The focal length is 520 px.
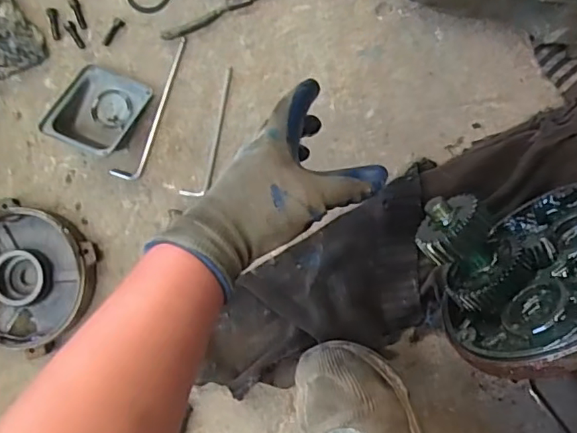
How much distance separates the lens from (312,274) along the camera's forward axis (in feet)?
1.831

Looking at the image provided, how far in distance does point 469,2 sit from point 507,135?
15.4 centimetres

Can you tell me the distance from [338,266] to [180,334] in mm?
265

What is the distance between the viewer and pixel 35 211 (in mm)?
632

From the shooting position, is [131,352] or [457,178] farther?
[457,178]

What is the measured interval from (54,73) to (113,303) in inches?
18.02

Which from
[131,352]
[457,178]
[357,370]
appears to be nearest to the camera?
[131,352]

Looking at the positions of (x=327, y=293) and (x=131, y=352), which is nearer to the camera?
(x=131, y=352)

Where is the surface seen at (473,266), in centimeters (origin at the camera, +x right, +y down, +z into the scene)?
(16.4, 4.4, 44.6)

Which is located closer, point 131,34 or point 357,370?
point 357,370

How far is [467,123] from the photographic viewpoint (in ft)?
1.853

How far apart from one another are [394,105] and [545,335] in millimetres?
307

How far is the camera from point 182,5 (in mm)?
634

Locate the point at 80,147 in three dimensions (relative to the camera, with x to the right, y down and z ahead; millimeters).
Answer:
(-233, -79, 625)

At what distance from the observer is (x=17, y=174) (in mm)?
663

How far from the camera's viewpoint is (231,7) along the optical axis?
62.4 centimetres

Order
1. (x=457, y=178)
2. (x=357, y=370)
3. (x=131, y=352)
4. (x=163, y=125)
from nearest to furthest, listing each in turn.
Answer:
(x=131, y=352), (x=357, y=370), (x=457, y=178), (x=163, y=125)

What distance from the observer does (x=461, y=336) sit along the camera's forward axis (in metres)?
0.436

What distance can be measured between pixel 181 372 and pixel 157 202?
34.5cm

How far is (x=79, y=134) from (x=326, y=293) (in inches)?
13.57

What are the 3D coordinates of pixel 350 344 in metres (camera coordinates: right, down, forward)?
(0.062, 0.127, 0.513)

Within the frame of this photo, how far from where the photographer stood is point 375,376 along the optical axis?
497mm

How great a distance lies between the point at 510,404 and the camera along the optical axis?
53.1 cm
